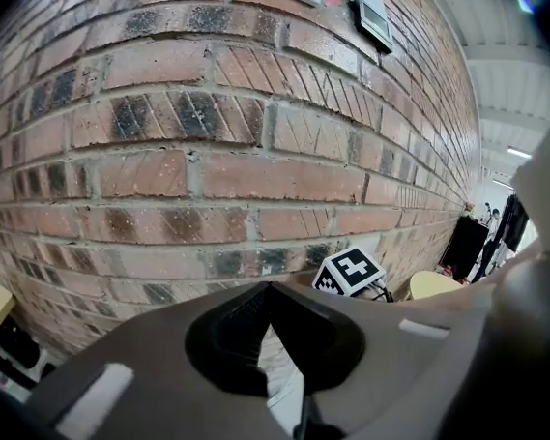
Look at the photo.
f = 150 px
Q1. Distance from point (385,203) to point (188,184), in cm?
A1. Around 33.8 cm

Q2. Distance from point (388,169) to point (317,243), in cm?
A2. Around 19.2 cm

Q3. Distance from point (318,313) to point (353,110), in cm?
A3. Around 23.5 cm

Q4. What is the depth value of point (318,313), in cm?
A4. Around 6.3 cm

